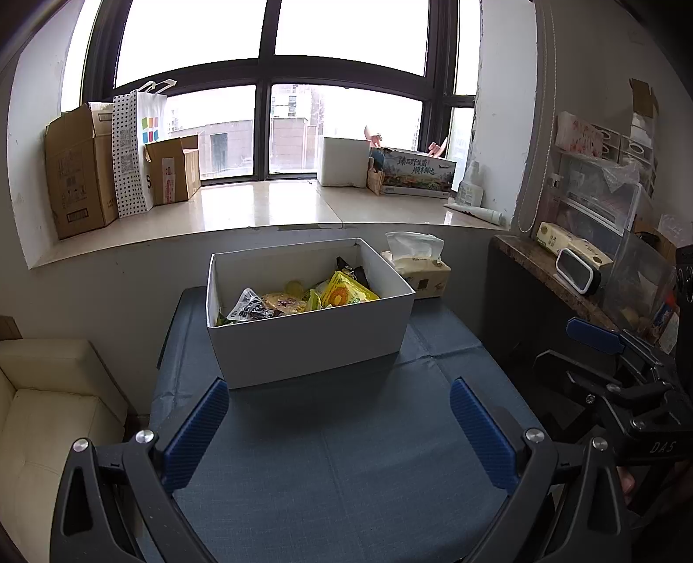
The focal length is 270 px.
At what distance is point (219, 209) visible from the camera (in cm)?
63.4

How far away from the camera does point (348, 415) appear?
0.329 meters

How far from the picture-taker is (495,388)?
37.6cm

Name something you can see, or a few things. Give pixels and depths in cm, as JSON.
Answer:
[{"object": "white box", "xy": [310, 343], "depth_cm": 34.9}, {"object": "table", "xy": [346, 457], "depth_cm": 27.6}]

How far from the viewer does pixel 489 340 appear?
1.026 meters

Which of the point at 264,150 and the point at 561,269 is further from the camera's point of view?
the point at 264,150

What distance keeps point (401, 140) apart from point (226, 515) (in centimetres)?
131.8

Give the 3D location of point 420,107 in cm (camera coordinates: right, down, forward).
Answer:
(33.7, -79.4, 100.7)

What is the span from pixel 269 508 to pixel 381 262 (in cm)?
40.5

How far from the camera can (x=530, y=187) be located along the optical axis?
65.4cm

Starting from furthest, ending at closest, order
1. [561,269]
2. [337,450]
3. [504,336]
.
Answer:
[504,336] → [561,269] → [337,450]

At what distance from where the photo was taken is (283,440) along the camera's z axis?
0.937 feet

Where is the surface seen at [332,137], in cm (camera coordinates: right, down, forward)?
(-4.5, -48.0, 80.5)

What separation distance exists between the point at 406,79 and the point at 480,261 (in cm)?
81.4

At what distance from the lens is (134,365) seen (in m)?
0.597

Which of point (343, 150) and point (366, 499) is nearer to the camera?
point (366, 499)

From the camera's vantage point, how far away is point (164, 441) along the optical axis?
2.37 inches

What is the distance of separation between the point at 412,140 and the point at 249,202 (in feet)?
2.673
